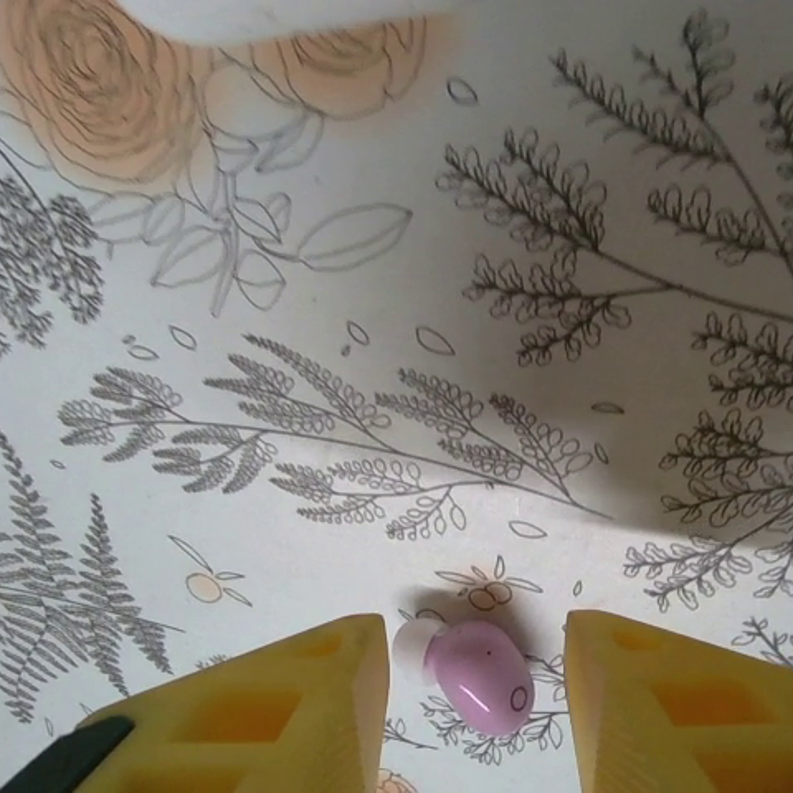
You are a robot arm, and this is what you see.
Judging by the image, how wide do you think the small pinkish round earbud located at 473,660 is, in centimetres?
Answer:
1.5 centimetres.
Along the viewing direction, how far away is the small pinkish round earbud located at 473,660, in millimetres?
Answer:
115 millimetres.
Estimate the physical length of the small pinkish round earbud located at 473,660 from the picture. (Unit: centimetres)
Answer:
2.7 centimetres.
